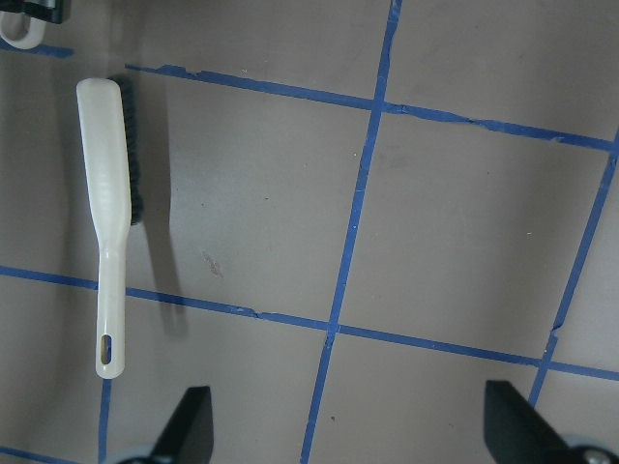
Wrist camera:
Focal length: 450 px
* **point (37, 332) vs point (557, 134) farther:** Point (37, 332)
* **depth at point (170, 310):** 50.4 cm
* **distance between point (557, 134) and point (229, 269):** 36.0 cm
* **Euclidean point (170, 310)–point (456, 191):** 33.4 cm
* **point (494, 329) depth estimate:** 49.2 cm
